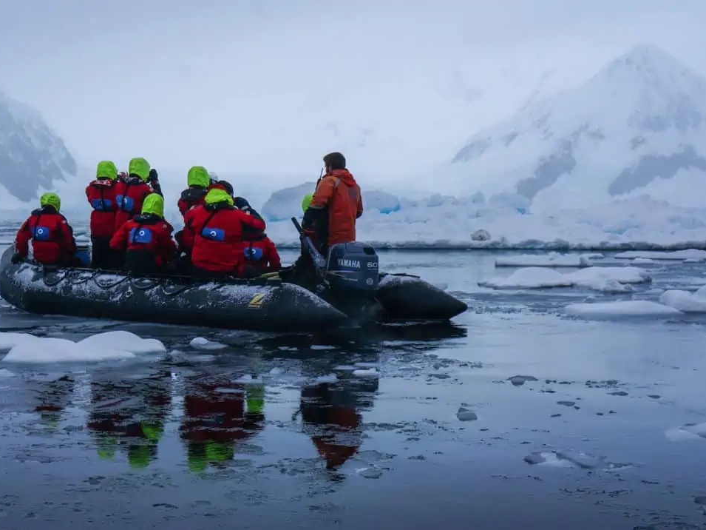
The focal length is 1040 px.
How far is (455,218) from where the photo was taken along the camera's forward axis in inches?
1186

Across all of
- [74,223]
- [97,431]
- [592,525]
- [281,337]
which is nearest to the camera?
[592,525]

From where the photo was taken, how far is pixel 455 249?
2584cm

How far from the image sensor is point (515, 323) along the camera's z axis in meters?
9.67

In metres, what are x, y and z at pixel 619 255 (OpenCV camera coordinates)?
(5.69, -0.20, 22.34)

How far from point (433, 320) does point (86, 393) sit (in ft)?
15.3

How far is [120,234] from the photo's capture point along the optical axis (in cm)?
975

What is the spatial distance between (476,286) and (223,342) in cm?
650

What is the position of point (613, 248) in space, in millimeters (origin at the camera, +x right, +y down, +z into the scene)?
(6458, -412, 25844)

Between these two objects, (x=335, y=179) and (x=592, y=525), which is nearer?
(x=592, y=525)

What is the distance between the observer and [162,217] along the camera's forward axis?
9.68 meters

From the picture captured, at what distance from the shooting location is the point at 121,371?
21.3ft

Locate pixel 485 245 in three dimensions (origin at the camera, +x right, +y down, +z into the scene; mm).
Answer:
(3276, -485, 25779)

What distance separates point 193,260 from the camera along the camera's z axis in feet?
30.3

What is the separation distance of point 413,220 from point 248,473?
91.4 ft

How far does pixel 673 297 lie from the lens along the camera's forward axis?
34.7 ft

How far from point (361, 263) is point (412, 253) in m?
15.3

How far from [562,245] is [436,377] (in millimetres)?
20050

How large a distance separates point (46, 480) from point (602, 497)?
2047 mm

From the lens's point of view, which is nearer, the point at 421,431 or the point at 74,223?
the point at 421,431

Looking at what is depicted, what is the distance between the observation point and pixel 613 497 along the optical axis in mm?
3728

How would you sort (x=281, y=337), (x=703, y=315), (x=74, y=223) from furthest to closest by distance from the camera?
1. (x=74, y=223)
2. (x=703, y=315)
3. (x=281, y=337)

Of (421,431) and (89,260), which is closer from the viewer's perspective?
(421,431)
